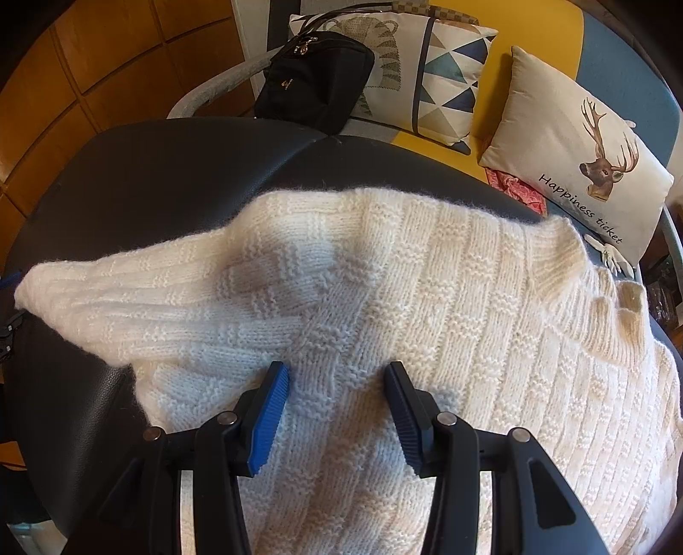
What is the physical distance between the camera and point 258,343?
0.109 meters

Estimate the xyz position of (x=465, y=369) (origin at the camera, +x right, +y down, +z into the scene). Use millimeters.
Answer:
(56, 29, 100)

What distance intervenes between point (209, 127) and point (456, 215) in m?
0.289

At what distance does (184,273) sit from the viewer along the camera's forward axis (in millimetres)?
124

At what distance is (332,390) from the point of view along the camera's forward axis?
3.96 inches

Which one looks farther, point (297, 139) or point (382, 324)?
point (297, 139)

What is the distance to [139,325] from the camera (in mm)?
110

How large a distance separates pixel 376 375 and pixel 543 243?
12.8cm

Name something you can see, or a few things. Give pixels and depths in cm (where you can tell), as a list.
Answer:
- deer cushion (585,154)
- black handbag (316,81): 38.1 cm
- triangle-patterned cushion (431,73)

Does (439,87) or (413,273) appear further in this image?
(439,87)

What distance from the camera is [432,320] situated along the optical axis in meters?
0.107

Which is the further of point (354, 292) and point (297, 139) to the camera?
point (297, 139)

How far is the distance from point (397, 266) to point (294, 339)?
0.056m

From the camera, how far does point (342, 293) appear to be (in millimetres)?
115

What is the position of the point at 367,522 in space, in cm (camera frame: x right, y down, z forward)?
(1.4, 9.0, 7.7)

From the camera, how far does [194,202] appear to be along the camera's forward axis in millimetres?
176

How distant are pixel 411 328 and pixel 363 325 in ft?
0.067

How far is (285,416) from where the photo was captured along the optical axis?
99mm
